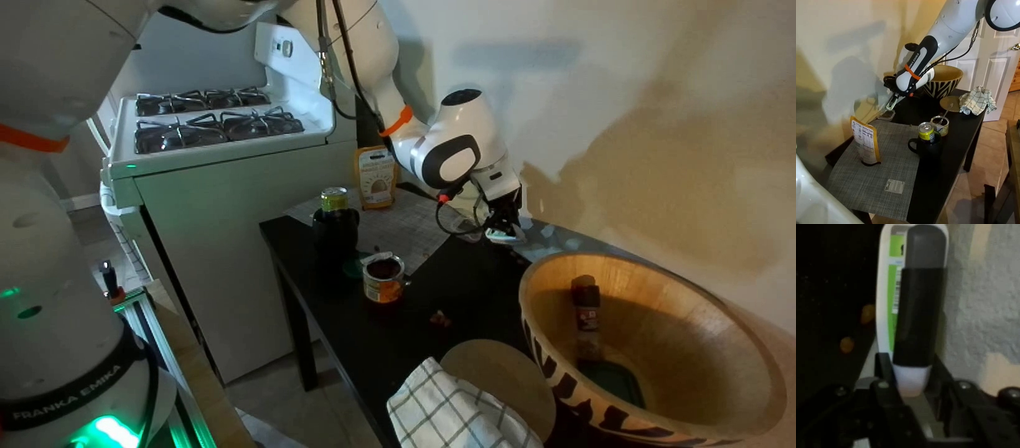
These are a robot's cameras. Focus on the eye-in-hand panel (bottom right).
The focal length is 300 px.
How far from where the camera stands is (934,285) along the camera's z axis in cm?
14.2

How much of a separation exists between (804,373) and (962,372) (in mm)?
124

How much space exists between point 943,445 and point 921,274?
7.6 cm

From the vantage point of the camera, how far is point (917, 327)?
0.146 m

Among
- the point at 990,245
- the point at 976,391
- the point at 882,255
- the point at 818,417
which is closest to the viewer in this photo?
the point at 818,417

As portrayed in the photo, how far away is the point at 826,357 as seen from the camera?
0.776 feet

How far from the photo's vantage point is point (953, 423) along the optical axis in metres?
0.128

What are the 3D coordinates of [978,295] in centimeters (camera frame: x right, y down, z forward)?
(3.9, -2.3, 18.2)

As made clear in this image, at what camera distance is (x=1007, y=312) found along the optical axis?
0.169 m

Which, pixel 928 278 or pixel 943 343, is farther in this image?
pixel 943 343

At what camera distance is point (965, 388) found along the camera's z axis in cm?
13.5

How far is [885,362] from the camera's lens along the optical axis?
15.6 centimetres

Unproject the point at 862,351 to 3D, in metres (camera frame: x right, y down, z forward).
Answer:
(-0.040, 0.013, 0.258)

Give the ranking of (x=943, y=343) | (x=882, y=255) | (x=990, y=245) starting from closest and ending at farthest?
(x=882, y=255), (x=990, y=245), (x=943, y=343)

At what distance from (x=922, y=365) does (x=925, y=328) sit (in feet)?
0.063

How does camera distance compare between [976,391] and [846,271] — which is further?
[846,271]

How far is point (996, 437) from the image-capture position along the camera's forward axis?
9.4 cm

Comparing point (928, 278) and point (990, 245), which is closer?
point (928, 278)

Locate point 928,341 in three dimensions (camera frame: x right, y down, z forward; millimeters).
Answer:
(9, 3, 148)

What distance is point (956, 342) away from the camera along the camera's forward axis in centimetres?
19.3

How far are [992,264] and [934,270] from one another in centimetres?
5.0

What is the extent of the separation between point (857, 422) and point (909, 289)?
0.212 ft

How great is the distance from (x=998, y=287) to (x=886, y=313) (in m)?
0.062
